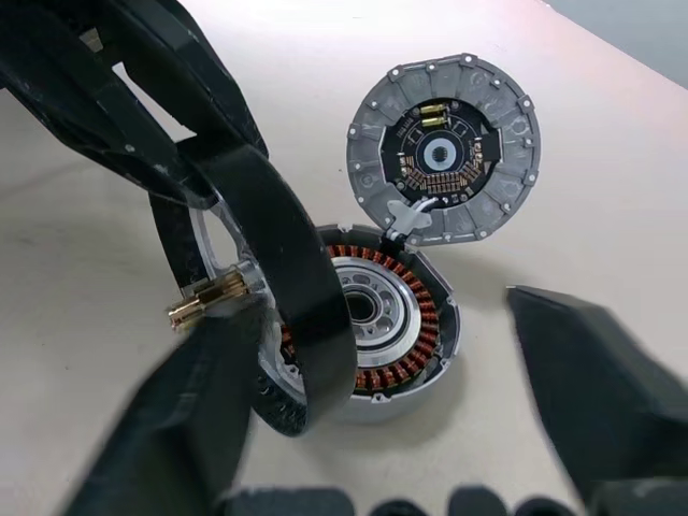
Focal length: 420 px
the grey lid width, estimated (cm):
8.9
